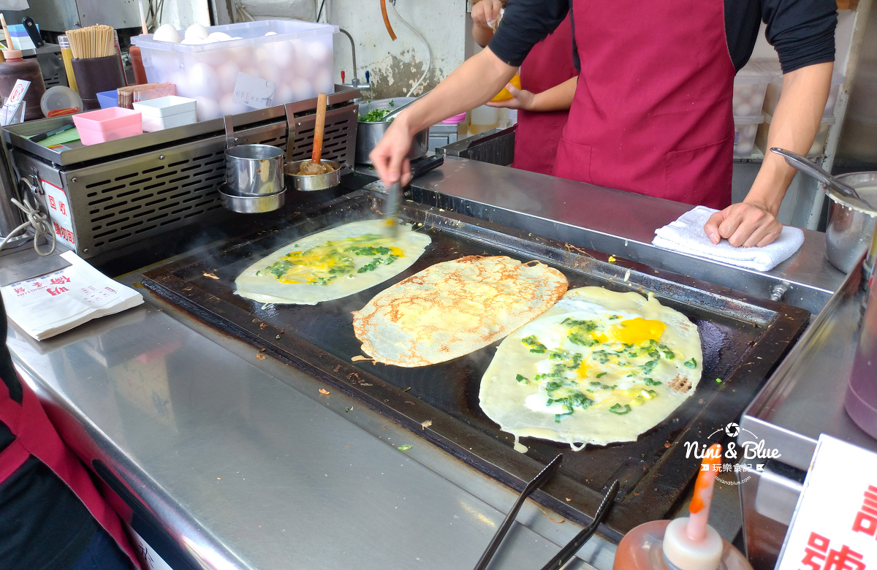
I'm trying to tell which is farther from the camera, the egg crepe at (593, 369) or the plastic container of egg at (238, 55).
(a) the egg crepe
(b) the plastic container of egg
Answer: (b) the plastic container of egg
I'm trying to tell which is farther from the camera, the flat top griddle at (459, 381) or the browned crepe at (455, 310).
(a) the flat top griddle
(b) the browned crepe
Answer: (b) the browned crepe
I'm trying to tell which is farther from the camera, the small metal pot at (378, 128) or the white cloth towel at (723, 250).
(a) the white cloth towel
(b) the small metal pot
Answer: (b) the small metal pot
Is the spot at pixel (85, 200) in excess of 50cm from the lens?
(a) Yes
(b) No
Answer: (a) Yes
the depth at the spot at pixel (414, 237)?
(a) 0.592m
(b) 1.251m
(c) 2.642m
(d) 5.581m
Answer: (b) 1.251m
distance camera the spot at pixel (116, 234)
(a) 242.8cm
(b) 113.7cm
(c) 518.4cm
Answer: (b) 113.7cm
